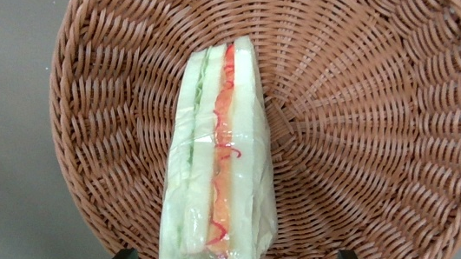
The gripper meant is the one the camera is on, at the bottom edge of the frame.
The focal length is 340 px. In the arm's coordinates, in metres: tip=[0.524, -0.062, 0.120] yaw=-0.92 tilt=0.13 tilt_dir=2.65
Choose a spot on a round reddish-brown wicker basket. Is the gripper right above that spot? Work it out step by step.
Round reddish-brown wicker basket: pixel (385, 108)
Spot straight below the gripper: (240, 255)
Error right in the picture ≈ 0.088 m
Error up in the picture ≈ 0.061 m
Picture right, in the arm's axes = (cos(yaw), sin(yaw)) = (cos(-0.92), sin(-0.92)) = (0.606, -0.796)
Picture up, in the arm's axes = (-sin(yaw), cos(yaw)) = (0.796, 0.606)
Move = error right × picture right + error up × picture up = 0.088 × (0.606, -0.796) + 0.061 × (0.796, 0.606) = (0.102, -0.033) m
Target = tip + move = (0.524, -0.062) + (0.102, -0.033) = (0.626, -0.095) m
Length of the move = √(0.102² + (-0.033)²) = 0.107 m
Lined up (within 0.02 m)? 0.107 ≥ 0.02, so no
